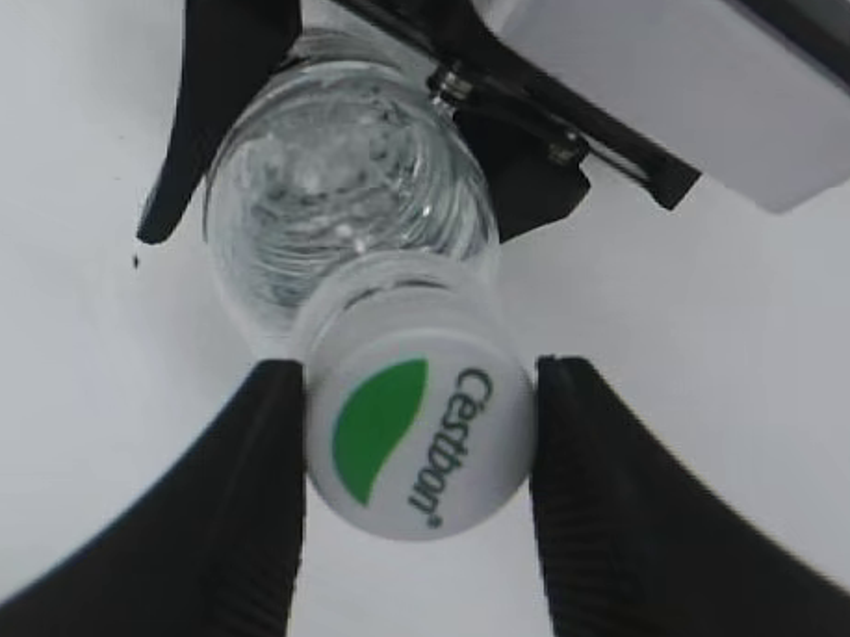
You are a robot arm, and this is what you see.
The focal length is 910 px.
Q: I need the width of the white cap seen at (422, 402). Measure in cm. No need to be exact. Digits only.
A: 3
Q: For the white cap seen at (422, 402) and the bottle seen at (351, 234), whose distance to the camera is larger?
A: bottle
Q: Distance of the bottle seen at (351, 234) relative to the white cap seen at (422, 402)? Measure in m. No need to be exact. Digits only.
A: 0.07
